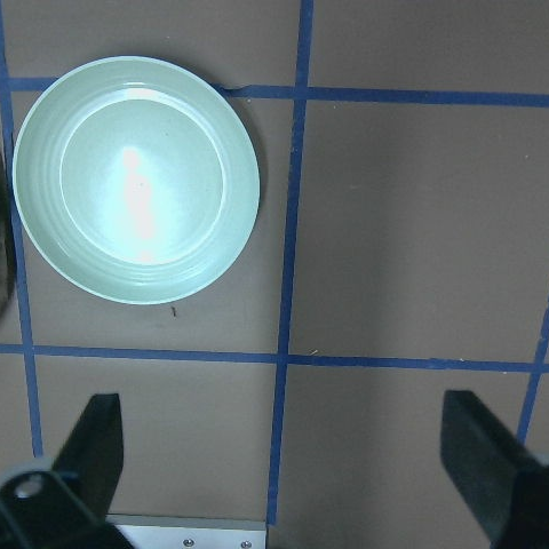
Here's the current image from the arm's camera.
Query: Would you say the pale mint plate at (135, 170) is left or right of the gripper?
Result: left
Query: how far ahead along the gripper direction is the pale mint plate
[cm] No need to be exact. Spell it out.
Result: thirty centimetres
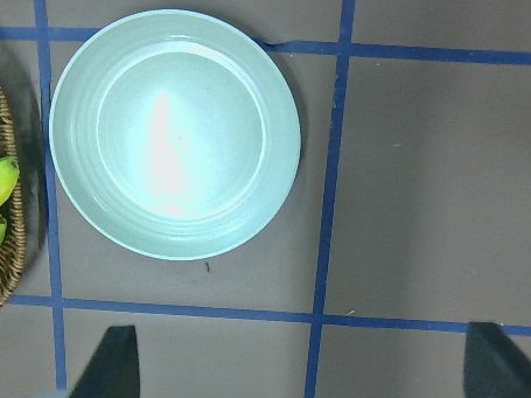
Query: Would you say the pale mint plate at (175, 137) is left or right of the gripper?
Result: left
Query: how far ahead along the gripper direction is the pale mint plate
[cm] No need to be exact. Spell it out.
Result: thirty centimetres
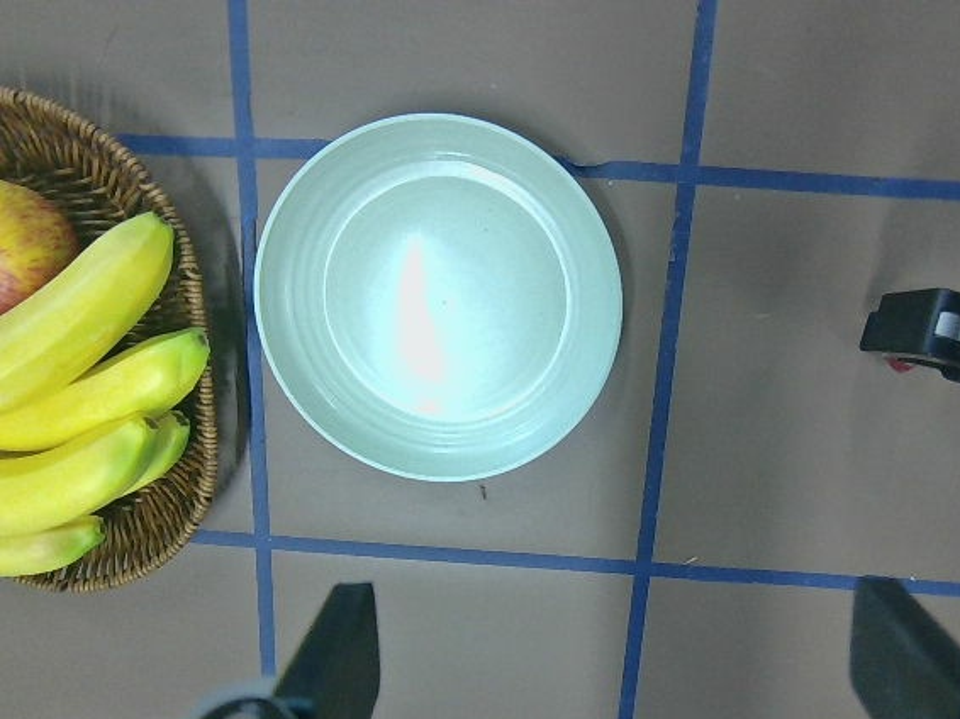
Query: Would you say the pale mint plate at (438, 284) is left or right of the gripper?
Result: left
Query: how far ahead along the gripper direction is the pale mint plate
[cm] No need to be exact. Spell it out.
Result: twenty-nine centimetres
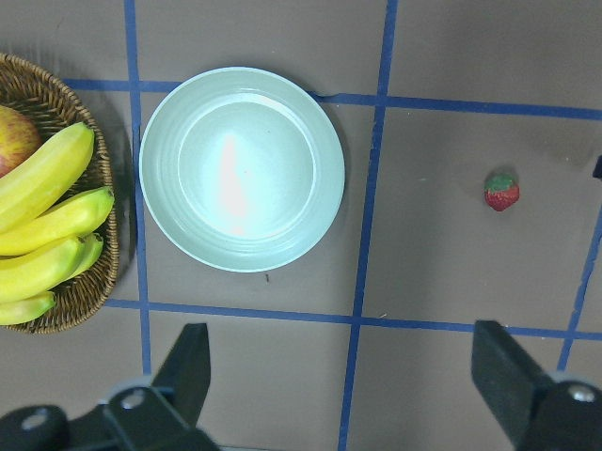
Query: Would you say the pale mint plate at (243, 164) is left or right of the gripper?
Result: left
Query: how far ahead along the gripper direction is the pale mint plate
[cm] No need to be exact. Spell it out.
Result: twenty-nine centimetres
